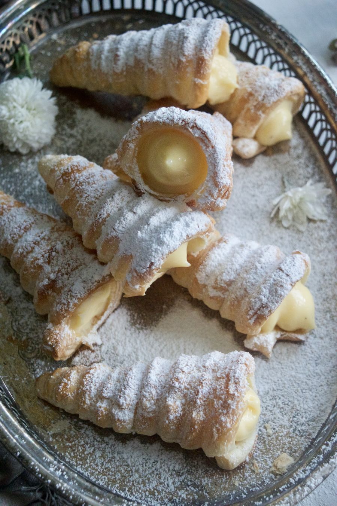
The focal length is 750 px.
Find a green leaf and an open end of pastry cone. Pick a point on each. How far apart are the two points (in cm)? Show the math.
Green leaf: pixel (23, 61), depth ≈ 44.6 cm
Open end of pastry cone: pixel (242, 431), depth ≈ 34.7 cm
Gap across the image ≈ 23.1 cm
Depth gap = 44.6 - 34.7 = 9.9 cm
Straight-line distance = √(gap across the image² + depth gap²) = √(23.1² + 9.9²) = 25.1 cm
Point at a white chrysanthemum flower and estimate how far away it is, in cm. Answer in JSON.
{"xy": [301, 205], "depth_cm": 41.8}
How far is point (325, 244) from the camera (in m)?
0.413
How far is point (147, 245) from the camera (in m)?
0.340
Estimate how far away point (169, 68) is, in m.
0.395
